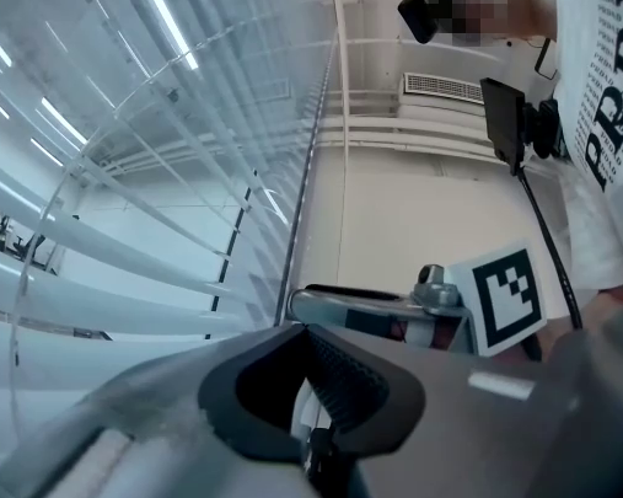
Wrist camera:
How far back from the lens is the spot at pixel (428, 76)? Reply in plain English.
=> From the look of it, the spot at pixel (428, 76) is 1.04m from the camera.
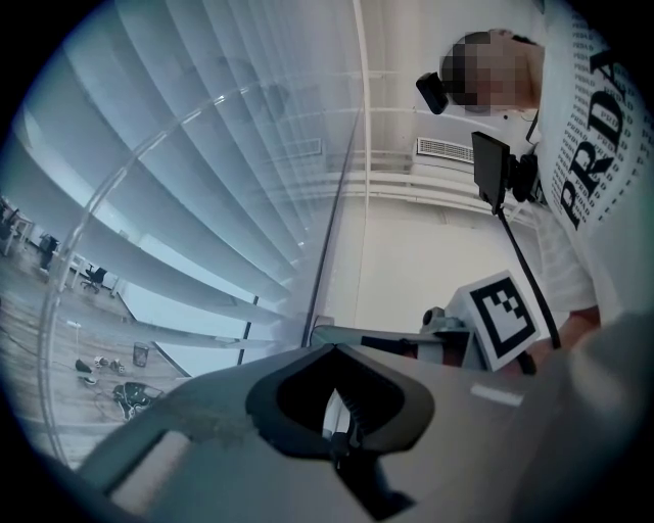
How far back from the lens is the spot at pixel (379, 179)? Reply in plain English.
=> From the look of it, the spot at pixel (379, 179) is 1.44m from the camera.
